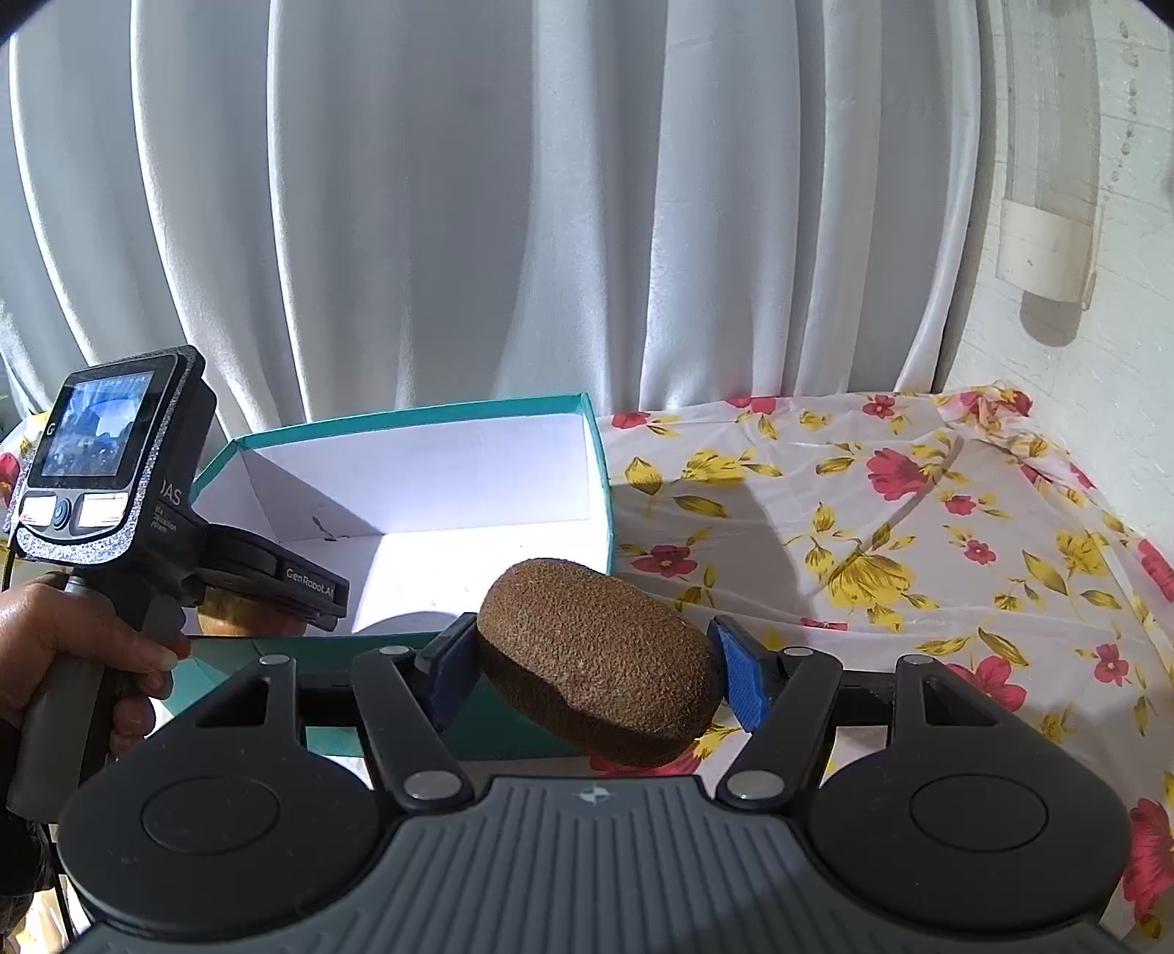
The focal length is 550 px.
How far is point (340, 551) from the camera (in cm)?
41.0
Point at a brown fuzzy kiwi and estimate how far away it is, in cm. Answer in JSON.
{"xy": [599, 657], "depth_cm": 11.5}
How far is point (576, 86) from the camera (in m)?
0.362
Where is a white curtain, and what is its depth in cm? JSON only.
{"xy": [551, 219], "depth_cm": 43.9}
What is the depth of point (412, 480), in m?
0.397
